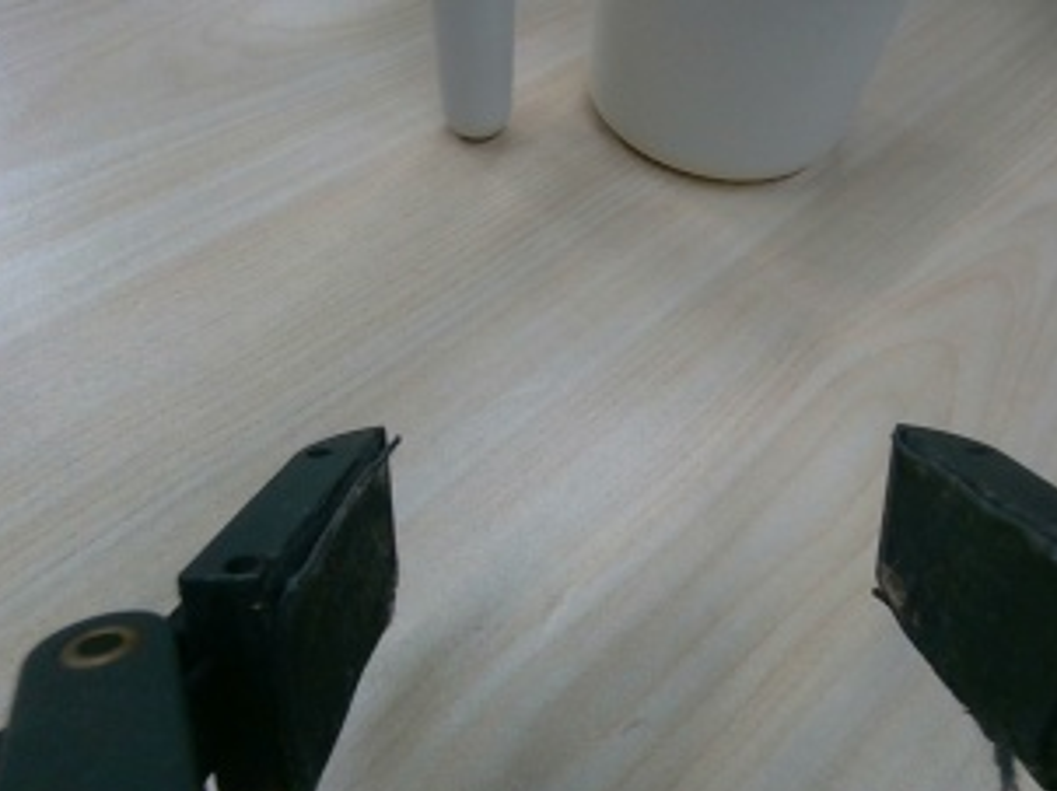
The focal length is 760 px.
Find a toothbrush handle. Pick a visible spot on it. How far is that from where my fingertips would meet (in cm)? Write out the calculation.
Where the fingertips would meet: at (646, 470), depth ≈ 11.4 cm
Toothbrush handle: at (474, 64), depth ≈ 17.1 cm
Ahead = object depth - fingertip depth = 17.1 - 11.4 = 5.7 cm
Right of the fingertips ≈ -3.4 cm
Down from the fingertips ≈ -8.8 cm
Total distance = √(ahead² + right² + down²) = √(5.7² + (-3.4)² + (-8.8)²) = 11.0 cm
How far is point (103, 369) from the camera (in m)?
0.144
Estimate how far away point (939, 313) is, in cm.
17.7
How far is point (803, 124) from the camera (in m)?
0.176
